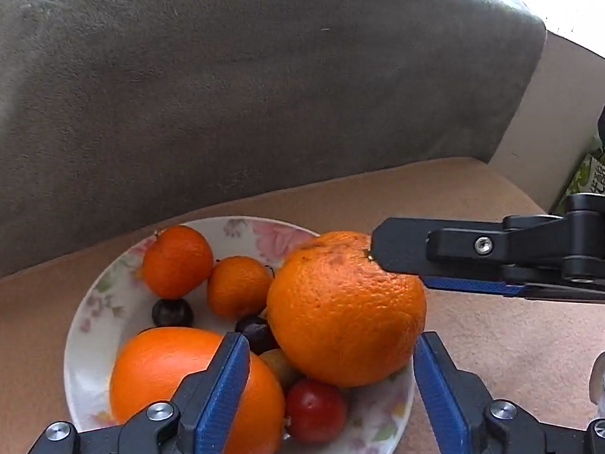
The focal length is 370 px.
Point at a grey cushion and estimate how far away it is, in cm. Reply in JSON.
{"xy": [102, 98], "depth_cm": 14.6}
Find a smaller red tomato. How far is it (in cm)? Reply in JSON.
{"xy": [317, 410], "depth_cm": 14.6}
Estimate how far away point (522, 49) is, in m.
0.29
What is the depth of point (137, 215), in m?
0.21
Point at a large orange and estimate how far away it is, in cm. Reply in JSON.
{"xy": [347, 321], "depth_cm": 13.9}
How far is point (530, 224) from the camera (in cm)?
9.3
